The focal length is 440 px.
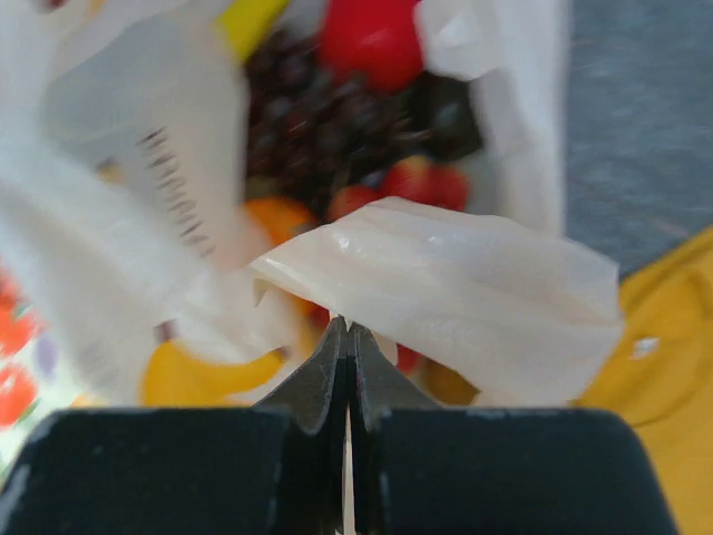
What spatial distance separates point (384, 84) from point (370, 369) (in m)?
0.241

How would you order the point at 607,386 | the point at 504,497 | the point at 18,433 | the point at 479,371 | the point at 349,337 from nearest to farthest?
the point at 504,497 < the point at 349,337 < the point at 479,371 < the point at 18,433 < the point at 607,386

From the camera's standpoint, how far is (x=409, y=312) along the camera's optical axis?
0.154m

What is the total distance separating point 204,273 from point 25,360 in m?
0.197

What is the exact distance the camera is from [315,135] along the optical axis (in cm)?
27.2

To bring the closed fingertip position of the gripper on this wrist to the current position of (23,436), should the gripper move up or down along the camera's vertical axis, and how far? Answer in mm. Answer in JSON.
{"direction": "down", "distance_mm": 92}

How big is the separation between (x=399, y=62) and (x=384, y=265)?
0.625 ft

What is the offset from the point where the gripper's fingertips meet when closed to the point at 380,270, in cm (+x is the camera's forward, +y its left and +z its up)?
(0.8, -1.1, 2.0)

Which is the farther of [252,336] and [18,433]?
[18,433]

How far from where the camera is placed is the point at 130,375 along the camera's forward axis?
0.181 m

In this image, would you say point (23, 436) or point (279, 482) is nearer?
point (279, 482)

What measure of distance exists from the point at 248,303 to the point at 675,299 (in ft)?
1.066

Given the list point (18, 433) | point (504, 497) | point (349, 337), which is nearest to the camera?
point (504, 497)

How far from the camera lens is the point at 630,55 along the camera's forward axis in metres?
0.339

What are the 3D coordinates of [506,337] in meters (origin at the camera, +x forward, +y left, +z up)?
(0.156, -0.055, -0.025)

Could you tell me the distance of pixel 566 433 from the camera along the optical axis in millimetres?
33

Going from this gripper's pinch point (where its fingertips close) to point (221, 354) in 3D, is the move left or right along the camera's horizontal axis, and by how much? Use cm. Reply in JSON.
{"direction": "left", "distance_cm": 5.4}

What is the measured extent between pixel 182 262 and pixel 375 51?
0.189 meters

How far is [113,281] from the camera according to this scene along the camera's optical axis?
18.5cm

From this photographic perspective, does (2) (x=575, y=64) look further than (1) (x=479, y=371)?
Yes

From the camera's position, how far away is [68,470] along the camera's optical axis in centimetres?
3.1

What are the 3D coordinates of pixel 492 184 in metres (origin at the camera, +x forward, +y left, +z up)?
(0.334, -0.106, 0.065)

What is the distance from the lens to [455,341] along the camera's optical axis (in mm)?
154

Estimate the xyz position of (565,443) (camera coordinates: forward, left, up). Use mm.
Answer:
(33, -16, -13)

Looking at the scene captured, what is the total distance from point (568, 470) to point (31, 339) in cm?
35.3

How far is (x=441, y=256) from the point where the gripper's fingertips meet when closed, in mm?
42

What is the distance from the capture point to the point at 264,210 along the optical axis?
0.282 metres
